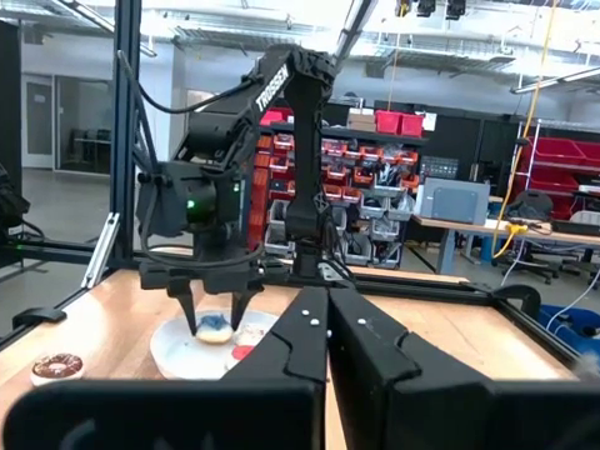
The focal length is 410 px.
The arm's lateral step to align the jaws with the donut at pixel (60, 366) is 24.6 centimetres left.
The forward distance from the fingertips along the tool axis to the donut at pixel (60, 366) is 24.3 centimetres.
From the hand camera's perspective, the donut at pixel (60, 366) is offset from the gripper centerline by 22.6 centimetres down.
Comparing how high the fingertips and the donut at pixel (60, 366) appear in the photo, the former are higher.
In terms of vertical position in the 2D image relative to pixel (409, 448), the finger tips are further up.
